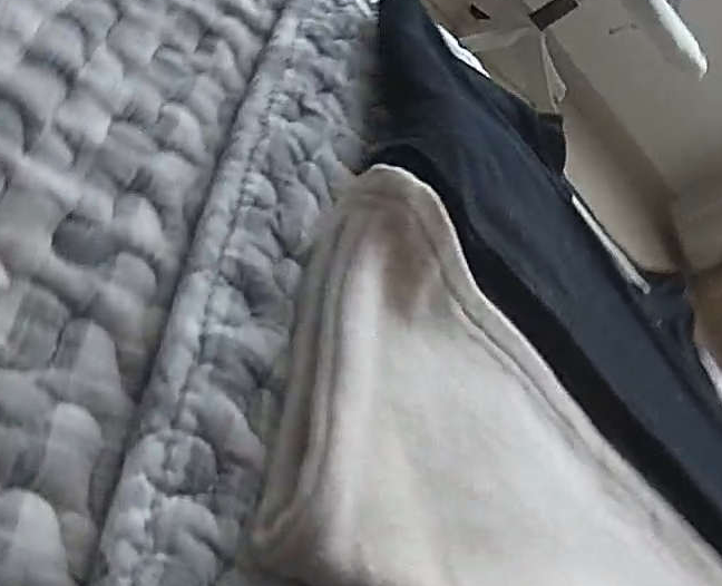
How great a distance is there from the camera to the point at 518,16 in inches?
73.34

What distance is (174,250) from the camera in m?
0.215

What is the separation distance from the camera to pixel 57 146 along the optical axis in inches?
8.15

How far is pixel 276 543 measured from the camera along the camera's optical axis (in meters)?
0.166

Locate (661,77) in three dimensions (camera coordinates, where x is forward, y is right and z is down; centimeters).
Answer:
(236.7, 89.0, -68.1)

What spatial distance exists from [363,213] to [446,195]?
41mm

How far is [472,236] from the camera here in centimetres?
28.3

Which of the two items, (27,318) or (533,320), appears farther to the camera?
(533,320)

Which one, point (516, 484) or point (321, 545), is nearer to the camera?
point (321, 545)

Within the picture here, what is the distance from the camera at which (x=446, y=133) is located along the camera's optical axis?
0.929 feet

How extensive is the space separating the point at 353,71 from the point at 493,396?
0.487 ft

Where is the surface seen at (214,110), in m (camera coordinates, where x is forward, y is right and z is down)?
(0.263, -0.047, -0.060)

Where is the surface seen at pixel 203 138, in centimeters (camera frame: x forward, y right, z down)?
(25.1, -4.8, -4.8)

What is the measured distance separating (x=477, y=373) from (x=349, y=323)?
0.061 m

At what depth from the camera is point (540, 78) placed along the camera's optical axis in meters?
1.868

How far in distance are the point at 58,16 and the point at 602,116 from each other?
7.906 ft

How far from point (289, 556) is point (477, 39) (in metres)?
1.714

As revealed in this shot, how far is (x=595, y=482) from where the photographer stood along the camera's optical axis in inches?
11.74

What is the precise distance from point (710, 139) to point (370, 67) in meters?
2.428

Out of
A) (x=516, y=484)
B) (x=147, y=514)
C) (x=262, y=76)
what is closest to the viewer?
(x=147, y=514)

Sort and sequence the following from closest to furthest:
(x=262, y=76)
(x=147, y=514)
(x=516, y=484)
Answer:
1. (x=147, y=514)
2. (x=516, y=484)
3. (x=262, y=76)

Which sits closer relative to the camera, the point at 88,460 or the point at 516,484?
the point at 88,460

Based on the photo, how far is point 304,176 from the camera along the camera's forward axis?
0.265m
